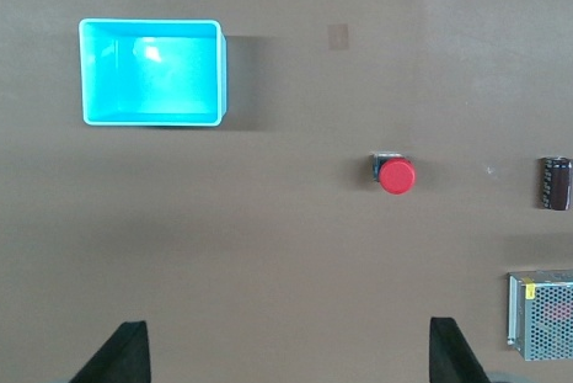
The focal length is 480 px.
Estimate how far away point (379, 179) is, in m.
0.56
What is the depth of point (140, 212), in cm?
58.0
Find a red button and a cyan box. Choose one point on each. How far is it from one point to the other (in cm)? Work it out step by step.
Red button: at (396, 176), depth ≈ 50.6 cm
Cyan box: at (154, 118), depth ≈ 53.1 cm
Gap across the image ≈ 27.4 cm
Depth gap = 53.1 - 50.6 = 2.5 cm
Distance = √(gap across the image² + depth gap²) = √(27.4² + 2.5²) = 27.5 cm
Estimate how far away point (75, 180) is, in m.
0.57
